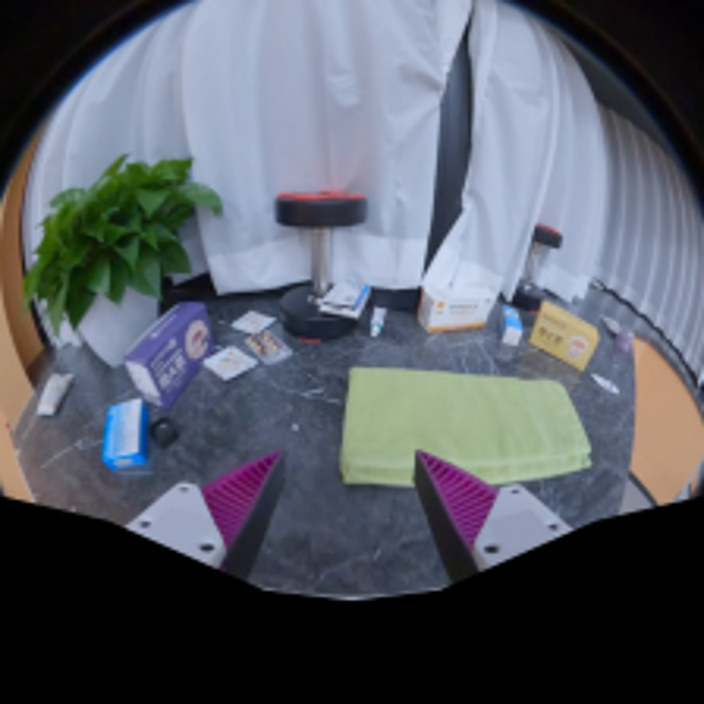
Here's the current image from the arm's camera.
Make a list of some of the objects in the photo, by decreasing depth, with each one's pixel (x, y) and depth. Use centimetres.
- small white packet: [253, 322]; 55.8 cm
- white and orange box: [438, 309]; 53.9 cm
- blue and white box: [510, 328]; 53.5 cm
- yellow box: [554, 331]; 50.2 cm
- small white packet: [268, 347]; 49.6 cm
- small white packet: [231, 363]; 44.9 cm
- purple box: [168, 356]; 34.8 cm
- green folded towel: [495, 429]; 33.1 cm
- black round cap: [165, 432]; 30.6 cm

